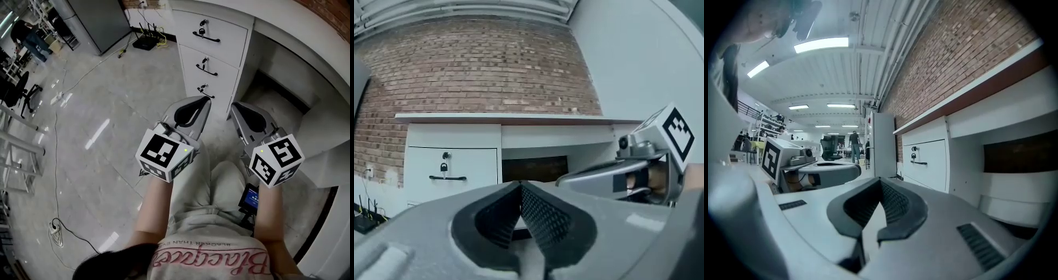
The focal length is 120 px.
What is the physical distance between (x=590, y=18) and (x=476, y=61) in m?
1.619

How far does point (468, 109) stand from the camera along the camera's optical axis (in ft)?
2.894

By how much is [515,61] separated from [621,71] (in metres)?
1.095

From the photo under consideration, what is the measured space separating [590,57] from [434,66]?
1.835 meters

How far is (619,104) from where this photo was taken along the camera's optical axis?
1016 millimetres

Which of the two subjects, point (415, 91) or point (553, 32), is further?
point (553, 32)

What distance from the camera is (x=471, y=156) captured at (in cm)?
34.1

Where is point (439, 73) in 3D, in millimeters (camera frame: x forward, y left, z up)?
(848, 845, 606)

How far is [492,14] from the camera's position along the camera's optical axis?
1127mm

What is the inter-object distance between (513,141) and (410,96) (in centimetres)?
113.8

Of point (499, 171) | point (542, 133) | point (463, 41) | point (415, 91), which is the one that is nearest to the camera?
point (499, 171)

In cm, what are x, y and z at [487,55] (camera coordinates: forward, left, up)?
(99.5, 42.2, 85.9)

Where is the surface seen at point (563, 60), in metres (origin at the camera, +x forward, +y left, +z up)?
(1.228, -0.432, 0.934)

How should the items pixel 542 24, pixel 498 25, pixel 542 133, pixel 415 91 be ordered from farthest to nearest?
pixel 542 24 > pixel 498 25 > pixel 415 91 > pixel 542 133

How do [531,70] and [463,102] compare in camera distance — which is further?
[531,70]

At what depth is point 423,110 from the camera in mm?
778

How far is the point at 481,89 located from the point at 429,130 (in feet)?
2.446

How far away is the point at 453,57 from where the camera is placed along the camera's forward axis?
0.899 meters

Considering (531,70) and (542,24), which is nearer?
(531,70)

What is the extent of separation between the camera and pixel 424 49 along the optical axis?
2.699 feet

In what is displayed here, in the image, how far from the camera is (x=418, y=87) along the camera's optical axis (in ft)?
2.556

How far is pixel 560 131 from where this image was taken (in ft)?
1.461

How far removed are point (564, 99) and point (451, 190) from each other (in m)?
1.145
